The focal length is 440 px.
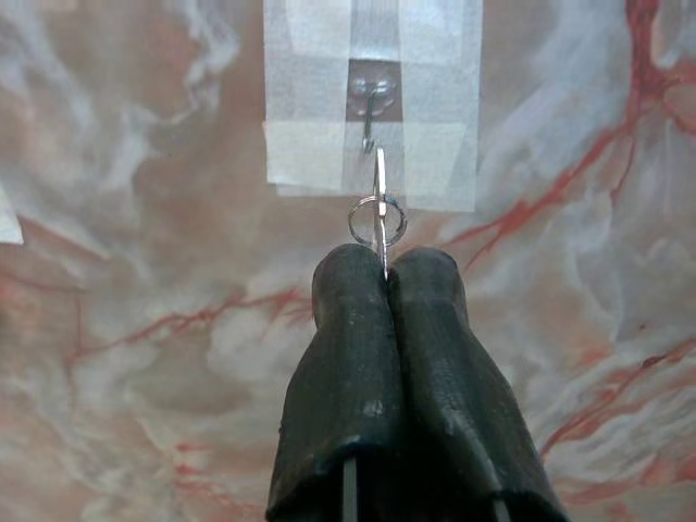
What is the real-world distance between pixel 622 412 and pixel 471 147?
232 millimetres

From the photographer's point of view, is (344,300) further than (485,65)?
No

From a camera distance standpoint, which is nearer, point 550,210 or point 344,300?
point 344,300

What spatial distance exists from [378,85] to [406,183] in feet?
0.149

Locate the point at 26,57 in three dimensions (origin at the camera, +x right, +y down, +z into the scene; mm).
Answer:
(-124, -79, 165)

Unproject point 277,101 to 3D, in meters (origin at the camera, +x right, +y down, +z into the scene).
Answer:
(-0.030, -0.067, 0.181)

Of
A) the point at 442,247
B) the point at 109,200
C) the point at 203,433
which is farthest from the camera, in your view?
the point at 203,433

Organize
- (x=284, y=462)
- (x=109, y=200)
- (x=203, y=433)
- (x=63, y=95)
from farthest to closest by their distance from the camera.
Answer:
(x=203, y=433) > (x=109, y=200) > (x=63, y=95) > (x=284, y=462)

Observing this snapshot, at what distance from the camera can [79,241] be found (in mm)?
206

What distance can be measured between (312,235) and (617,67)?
0.152m

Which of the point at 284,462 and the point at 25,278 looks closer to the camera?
the point at 284,462

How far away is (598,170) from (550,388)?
148 millimetres

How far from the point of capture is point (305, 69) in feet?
0.574

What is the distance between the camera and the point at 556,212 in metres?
0.217

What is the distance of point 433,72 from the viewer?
0.588 feet

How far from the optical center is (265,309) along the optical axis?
234 mm

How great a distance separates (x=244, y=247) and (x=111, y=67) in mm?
92

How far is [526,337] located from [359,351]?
0.222 m

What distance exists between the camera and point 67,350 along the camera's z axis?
0.238 metres

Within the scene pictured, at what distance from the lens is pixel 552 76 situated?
0.183m

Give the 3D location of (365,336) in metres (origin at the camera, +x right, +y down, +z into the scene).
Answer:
(0.002, 0.011, 0.067)

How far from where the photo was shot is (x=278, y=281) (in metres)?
0.226

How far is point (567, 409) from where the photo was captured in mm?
295
